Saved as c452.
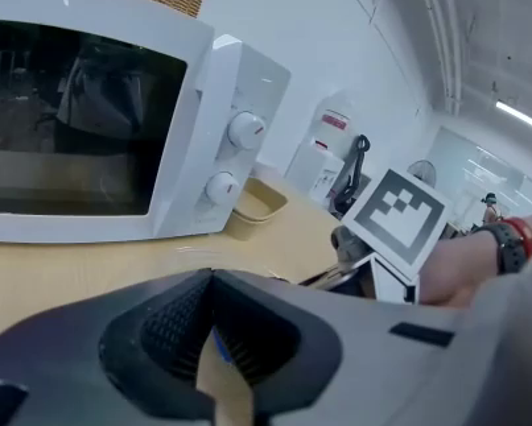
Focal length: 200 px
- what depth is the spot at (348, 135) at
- 157.0 cm
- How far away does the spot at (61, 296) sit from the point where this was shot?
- 12.5 cm
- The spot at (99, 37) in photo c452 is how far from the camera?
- 7.0 cm
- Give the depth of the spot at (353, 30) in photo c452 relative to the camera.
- 125.5 cm
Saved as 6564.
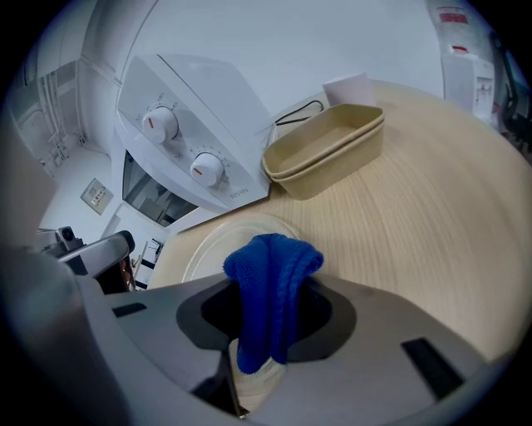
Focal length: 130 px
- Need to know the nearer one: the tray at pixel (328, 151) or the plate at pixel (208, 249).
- The tray
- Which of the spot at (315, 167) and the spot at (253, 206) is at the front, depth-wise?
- The spot at (315, 167)
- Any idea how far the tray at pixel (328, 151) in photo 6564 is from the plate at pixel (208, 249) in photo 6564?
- 24.5 cm
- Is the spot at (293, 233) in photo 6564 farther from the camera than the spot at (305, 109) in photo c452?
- Nope
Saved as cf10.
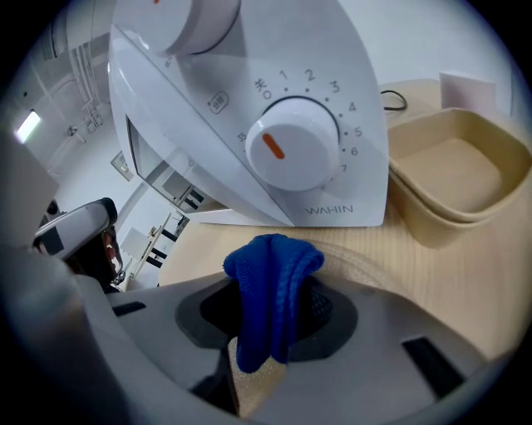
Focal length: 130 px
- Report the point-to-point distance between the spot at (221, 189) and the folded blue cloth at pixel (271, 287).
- 7.5 cm
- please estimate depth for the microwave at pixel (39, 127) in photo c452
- 7.8 cm
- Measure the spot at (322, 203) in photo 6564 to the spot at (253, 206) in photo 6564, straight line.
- 11.7 cm
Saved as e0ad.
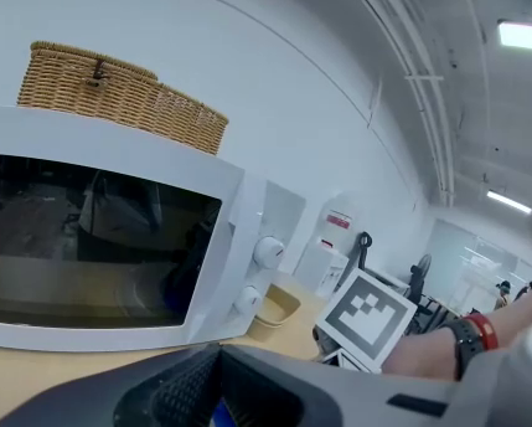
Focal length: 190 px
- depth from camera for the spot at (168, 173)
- 14.3 cm
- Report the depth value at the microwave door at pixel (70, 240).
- 10.1 cm
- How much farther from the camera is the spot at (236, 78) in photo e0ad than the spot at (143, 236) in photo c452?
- 83.5 cm
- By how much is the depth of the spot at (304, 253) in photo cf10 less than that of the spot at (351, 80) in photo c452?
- 148.2 cm
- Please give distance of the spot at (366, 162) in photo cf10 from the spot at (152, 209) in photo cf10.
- 301.4 cm
